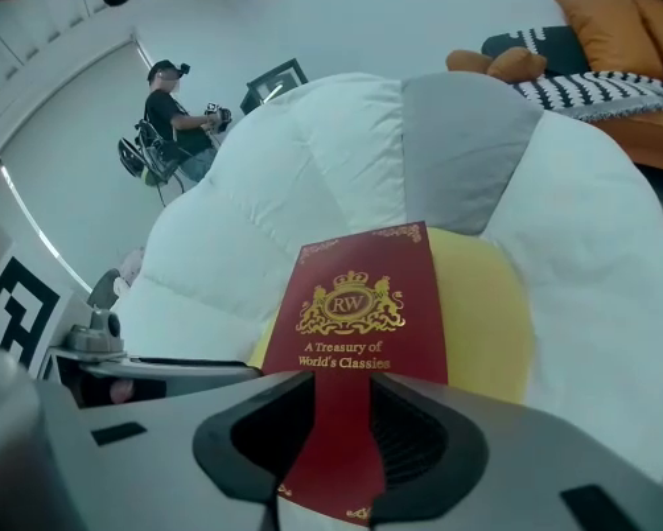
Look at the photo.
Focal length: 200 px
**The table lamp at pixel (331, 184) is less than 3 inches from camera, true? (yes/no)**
no table lamp in this image

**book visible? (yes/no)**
yes

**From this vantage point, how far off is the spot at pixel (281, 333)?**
7.9 inches

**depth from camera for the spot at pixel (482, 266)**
8.2 inches

